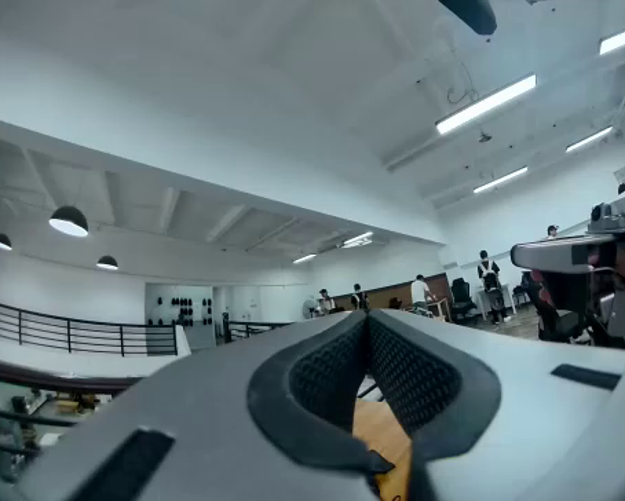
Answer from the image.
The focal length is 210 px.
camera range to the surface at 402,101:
219 cm
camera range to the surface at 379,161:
332 cm
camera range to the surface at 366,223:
249 cm
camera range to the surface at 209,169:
137 cm
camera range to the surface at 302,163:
202 cm
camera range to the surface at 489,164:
327 cm
